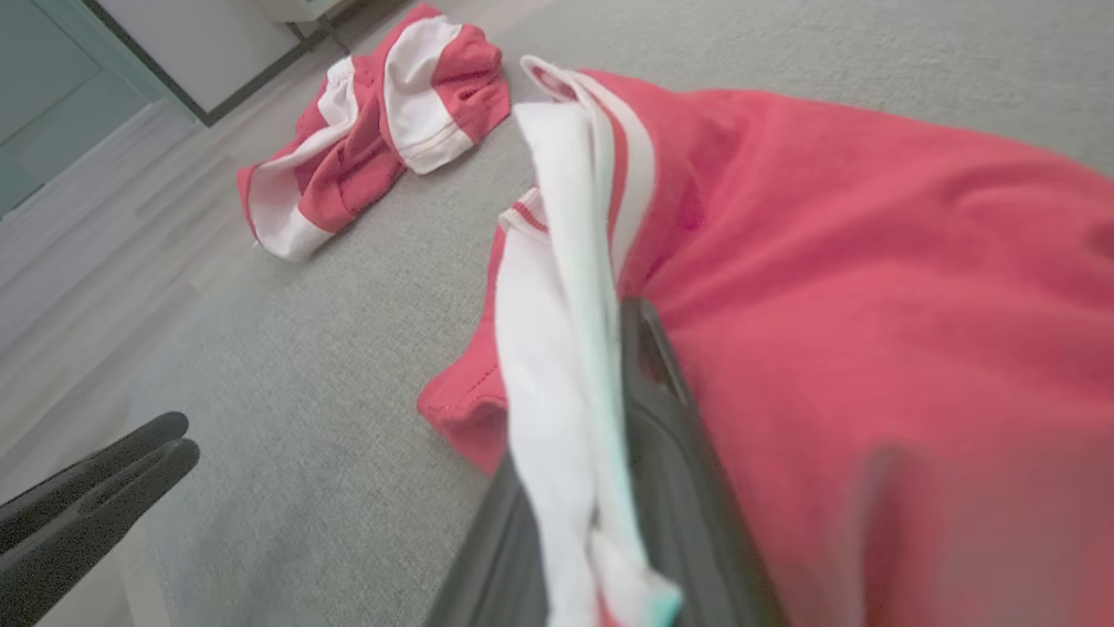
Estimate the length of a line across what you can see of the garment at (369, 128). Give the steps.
Actual size ≈ 17.7 cm
Edge pixels: (246, 216), (490, 44)
Size in the image = √((490 − 246)² + (216 − 44)²) = 299 px
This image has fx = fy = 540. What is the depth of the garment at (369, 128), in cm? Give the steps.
Distance = focal length × actual size ÷ size in the image = 540 × 17.7 ÷ 299 = 32.0 cm
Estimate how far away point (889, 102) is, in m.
0.21
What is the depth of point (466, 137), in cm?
31.1
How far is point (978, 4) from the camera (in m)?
0.24
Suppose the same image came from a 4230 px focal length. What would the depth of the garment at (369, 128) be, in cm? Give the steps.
Distance = focal length × actual size ÷ size in the image = 4230 × 17.7 ÷ 299 = 250.4 cm
